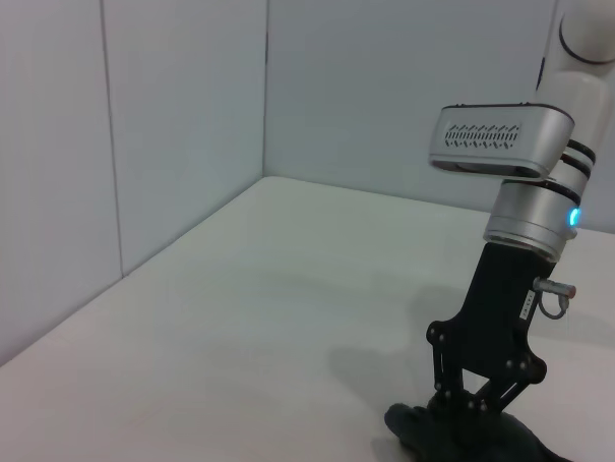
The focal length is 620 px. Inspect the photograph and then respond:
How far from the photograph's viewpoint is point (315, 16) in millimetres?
897

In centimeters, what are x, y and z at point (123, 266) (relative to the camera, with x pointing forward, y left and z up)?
(68.6, 20.4, -3.9)

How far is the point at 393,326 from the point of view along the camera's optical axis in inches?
25.11

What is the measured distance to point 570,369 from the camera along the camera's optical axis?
591mm

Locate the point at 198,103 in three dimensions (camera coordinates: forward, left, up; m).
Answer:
(0.773, 0.136, 0.159)

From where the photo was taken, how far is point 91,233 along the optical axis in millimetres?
622

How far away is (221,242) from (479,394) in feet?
1.375

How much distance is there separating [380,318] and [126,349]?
25.7cm

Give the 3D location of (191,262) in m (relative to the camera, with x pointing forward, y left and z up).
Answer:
(0.731, 0.137, -0.037)

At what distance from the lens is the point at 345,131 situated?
0.953 metres

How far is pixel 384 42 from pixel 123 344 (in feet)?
1.826

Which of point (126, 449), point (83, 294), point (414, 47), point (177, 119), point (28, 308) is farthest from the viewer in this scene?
point (414, 47)

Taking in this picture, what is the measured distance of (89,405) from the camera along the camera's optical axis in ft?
1.640

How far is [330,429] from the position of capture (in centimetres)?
49.4

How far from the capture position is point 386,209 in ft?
3.038

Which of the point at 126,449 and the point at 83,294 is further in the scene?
the point at 83,294

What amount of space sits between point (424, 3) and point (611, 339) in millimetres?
488

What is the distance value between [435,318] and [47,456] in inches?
15.42

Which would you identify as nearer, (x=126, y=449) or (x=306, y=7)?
(x=126, y=449)

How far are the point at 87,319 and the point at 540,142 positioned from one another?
44.5 cm

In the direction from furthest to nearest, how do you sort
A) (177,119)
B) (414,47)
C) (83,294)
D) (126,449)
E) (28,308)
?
(414,47) → (177,119) → (83,294) → (28,308) → (126,449)

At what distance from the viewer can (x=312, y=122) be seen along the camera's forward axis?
96.2 cm

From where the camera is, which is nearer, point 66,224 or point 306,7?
point 66,224
